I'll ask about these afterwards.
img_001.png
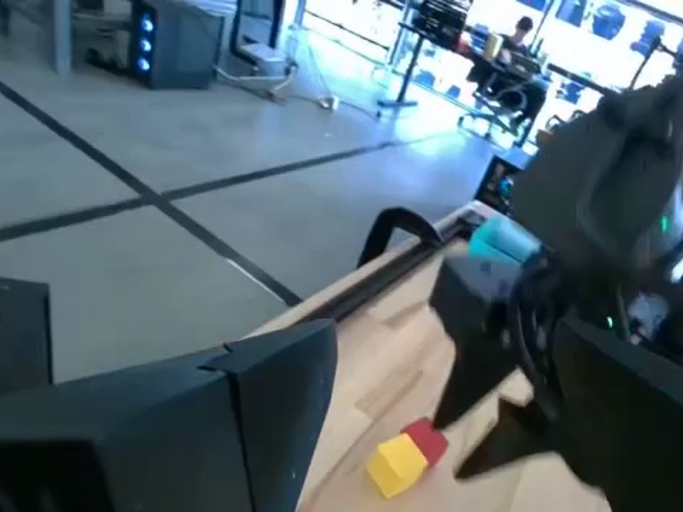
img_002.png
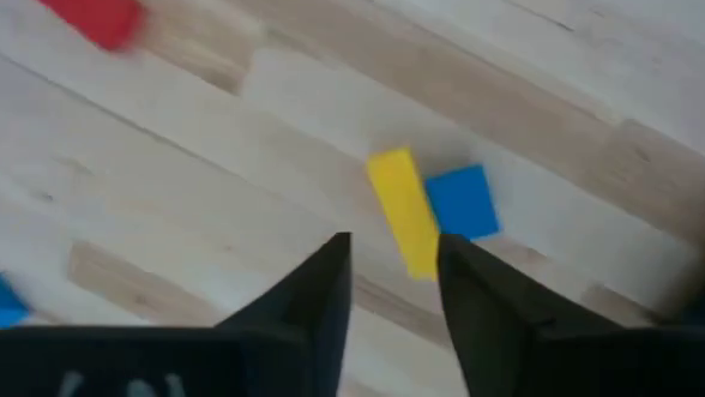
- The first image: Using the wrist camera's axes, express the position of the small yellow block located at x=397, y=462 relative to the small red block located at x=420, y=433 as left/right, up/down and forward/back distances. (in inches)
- 0.7in to the left, 0.5in down, 1.2in back
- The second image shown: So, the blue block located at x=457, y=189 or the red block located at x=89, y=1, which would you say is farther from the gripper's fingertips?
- The red block
